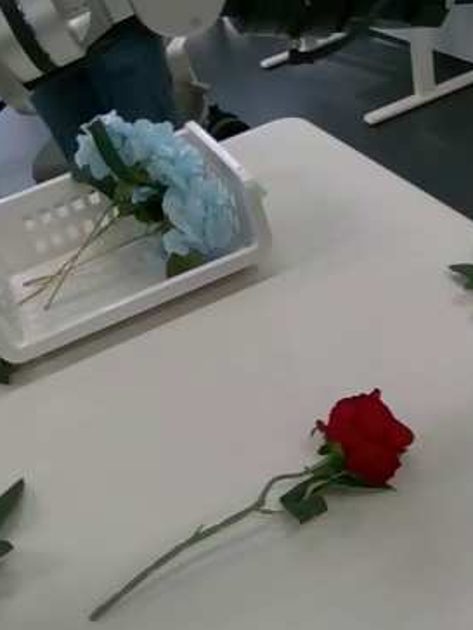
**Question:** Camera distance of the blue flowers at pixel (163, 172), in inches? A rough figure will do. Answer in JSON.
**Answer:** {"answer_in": 34}

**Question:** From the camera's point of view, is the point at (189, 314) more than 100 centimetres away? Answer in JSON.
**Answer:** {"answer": false}

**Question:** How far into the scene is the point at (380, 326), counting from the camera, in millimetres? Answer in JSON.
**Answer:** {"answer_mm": 754}

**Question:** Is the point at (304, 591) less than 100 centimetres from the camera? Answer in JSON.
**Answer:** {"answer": true}

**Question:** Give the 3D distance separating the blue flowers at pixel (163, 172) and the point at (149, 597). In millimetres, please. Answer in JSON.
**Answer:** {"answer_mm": 513}

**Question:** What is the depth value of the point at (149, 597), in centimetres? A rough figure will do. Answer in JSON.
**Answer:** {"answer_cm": 56}

